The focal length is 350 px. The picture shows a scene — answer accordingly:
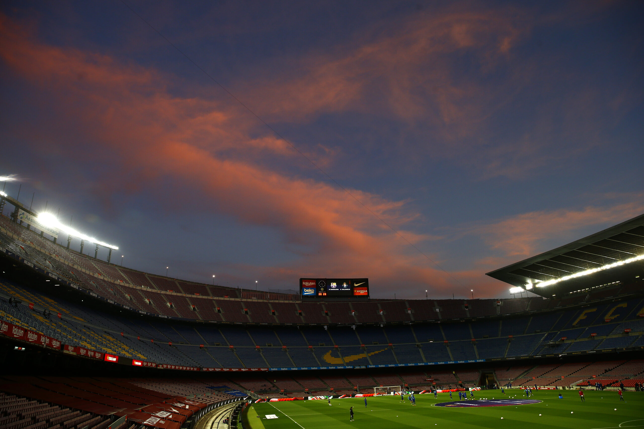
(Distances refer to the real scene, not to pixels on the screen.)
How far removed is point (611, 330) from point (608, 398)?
27291mm

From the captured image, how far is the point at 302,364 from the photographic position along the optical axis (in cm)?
6875

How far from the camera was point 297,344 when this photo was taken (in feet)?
245

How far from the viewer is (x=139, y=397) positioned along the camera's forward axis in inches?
1330

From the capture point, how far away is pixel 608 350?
5606 cm

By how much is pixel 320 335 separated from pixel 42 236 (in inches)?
2155

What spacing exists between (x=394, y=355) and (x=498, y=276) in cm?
2640

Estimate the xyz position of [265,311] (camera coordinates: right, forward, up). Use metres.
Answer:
(-12.74, 79.31, -21.77)

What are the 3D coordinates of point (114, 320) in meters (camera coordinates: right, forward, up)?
(-31.76, 54.31, -16.18)

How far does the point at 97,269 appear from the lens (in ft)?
198

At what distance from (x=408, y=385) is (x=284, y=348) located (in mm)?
25428

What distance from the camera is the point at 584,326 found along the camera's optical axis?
64938 millimetres

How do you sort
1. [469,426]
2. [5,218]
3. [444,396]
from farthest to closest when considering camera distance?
[444,396]
[5,218]
[469,426]

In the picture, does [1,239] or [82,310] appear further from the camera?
[82,310]

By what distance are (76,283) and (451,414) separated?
148 ft

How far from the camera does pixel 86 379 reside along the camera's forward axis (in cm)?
3447

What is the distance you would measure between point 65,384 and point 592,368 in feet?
236

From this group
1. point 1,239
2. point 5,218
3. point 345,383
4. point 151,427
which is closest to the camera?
point 151,427

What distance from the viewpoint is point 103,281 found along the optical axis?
5688cm

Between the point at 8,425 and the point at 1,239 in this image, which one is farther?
the point at 1,239

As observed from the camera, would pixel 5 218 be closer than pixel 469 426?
No

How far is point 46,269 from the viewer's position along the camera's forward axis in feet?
127

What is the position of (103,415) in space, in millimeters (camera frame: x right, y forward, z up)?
(-13982, 22672, -12880)
